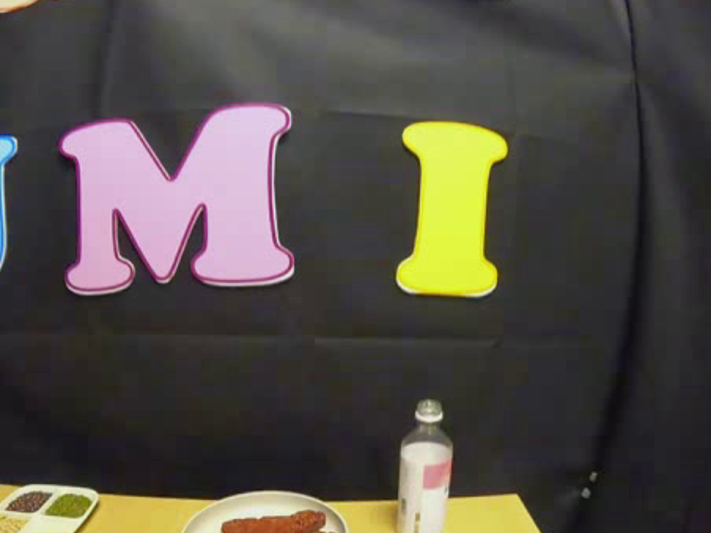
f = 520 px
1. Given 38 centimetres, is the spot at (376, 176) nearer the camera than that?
no
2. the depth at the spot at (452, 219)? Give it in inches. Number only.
29.9
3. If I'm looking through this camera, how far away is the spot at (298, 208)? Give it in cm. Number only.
72.9
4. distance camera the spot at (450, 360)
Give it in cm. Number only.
77.0
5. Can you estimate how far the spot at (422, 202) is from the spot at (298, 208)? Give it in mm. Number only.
184
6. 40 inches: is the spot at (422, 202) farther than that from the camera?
no
